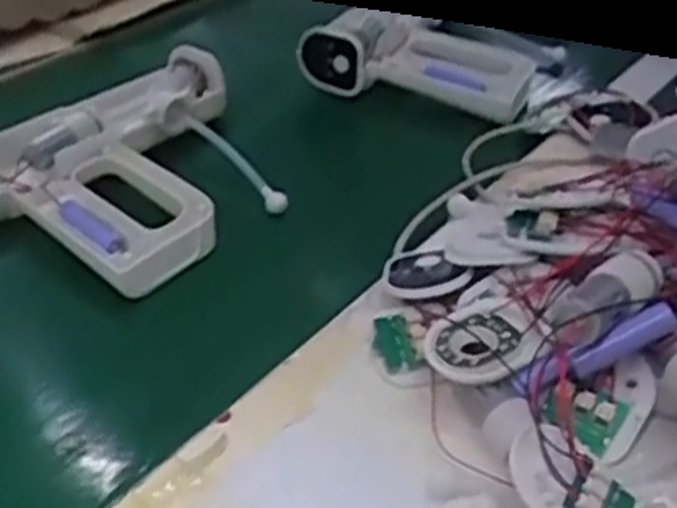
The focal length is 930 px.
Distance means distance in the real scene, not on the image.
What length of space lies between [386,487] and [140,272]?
204 mm

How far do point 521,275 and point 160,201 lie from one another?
0.247 m

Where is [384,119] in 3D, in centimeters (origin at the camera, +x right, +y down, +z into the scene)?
(3.7, -10.6, 73.4)

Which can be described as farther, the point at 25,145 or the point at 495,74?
the point at 495,74

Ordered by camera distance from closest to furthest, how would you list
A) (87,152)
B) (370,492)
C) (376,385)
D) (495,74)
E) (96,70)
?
(370,492)
(376,385)
(87,152)
(495,74)
(96,70)

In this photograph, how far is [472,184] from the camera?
589mm

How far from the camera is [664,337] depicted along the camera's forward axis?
416 millimetres

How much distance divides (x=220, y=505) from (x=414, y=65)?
42.8cm

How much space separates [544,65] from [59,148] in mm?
418

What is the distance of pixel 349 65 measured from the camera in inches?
28.94

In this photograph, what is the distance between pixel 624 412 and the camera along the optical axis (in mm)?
421

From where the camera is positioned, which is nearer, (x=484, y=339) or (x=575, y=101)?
(x=484, y=339)

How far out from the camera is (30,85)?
3.029ft

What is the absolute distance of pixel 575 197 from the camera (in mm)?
501

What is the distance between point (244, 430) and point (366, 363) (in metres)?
0.072

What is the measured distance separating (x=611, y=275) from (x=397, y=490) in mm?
136

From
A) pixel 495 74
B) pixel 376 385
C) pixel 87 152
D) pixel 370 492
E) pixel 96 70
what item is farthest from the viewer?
pixel 96 70

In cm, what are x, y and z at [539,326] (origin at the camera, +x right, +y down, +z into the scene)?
(9.7, 3.5, 44.5)

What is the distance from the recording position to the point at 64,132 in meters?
0.631

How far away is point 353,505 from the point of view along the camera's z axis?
0.401m

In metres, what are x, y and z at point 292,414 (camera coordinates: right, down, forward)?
(-0.022, 0.077, 0.445)

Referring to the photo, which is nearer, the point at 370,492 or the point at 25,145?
the point at 370,492

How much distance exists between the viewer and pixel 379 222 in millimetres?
796
